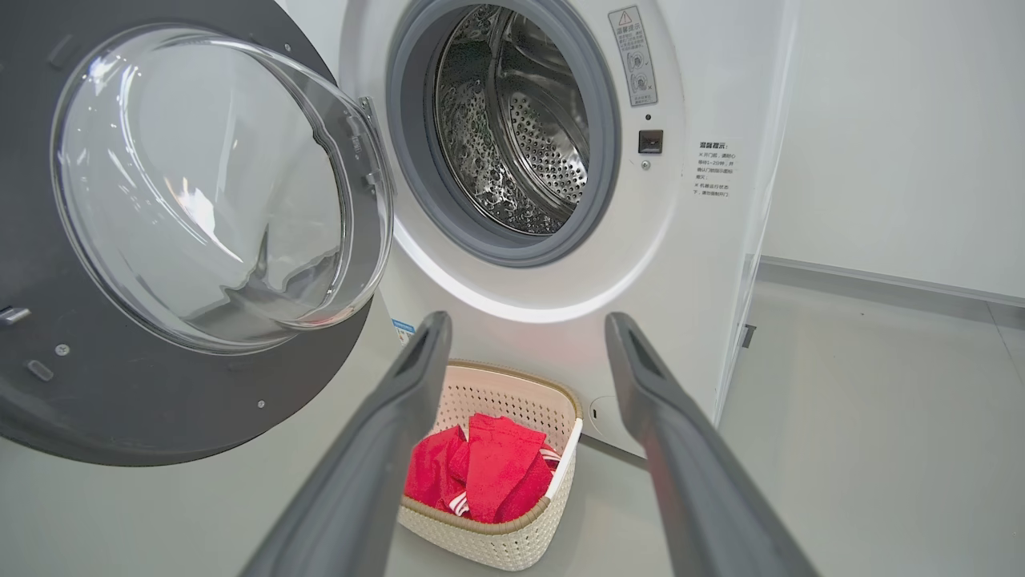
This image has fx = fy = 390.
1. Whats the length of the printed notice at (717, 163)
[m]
0.044 m
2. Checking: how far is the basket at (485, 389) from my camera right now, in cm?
59.2 cm
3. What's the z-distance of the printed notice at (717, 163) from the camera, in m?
0.312 m
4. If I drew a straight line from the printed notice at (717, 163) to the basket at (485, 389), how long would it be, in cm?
41.7 cm
